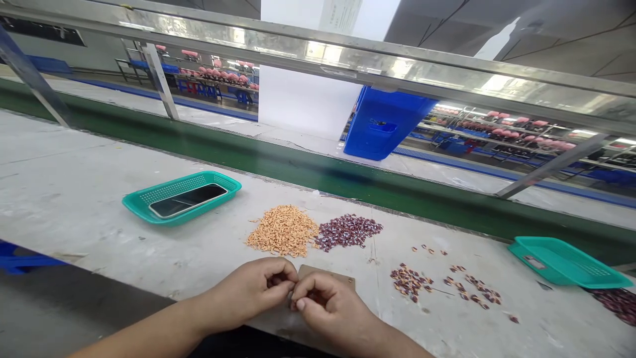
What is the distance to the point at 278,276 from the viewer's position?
23.6 centimetres

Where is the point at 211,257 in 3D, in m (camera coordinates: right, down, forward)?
(-0.212, 0.207, 0.304)

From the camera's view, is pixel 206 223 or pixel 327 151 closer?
pixel 206 223

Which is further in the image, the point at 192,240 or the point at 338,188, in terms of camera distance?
the point at 338,188

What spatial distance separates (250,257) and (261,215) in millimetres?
132

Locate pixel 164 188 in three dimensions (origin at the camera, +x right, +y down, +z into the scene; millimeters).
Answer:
(-392, 31, 382)

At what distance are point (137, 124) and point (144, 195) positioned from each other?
69.7 cm

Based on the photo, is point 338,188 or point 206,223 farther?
point 338,188

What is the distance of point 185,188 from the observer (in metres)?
0.426

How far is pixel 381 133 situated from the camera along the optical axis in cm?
89.5

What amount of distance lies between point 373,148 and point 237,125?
92.6 centimetres

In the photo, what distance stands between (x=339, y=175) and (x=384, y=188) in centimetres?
20.8

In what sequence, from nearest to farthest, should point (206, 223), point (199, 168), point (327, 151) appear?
1. point (206, 223)
2. point (199, 168)
3. point (327, 151)

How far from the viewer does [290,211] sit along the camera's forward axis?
0.433 m

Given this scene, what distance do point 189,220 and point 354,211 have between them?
0.454 meters

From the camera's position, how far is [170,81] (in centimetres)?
408.0

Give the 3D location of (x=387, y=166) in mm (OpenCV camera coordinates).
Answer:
(421, -103, 982)

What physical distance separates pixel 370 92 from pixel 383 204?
67.7 cm

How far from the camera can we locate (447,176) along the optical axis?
3.546ft

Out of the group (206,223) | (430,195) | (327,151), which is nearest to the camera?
(206,223)

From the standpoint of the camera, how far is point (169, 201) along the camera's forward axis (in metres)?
0.893

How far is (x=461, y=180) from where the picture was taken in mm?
1056

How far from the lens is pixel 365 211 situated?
53.5 cm
